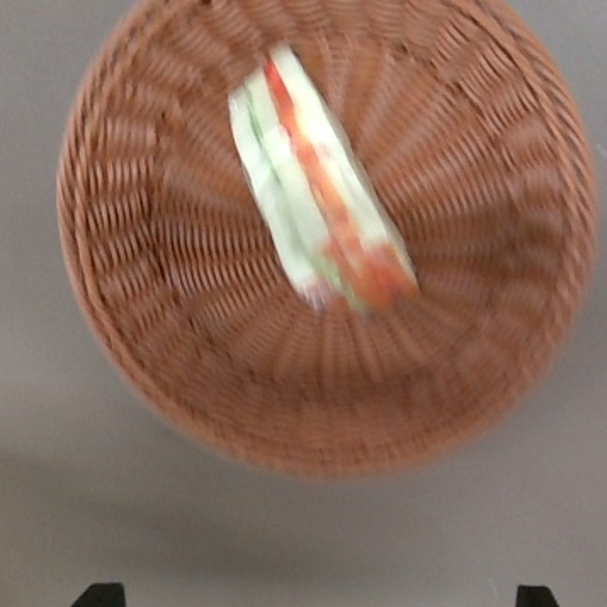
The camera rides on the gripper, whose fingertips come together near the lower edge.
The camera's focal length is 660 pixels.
<question>I want to know the distance between the gripper fingertips and the basket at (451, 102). (in millimeters) Roughly is fine. Just the number.</question>
<answer>299</answer>
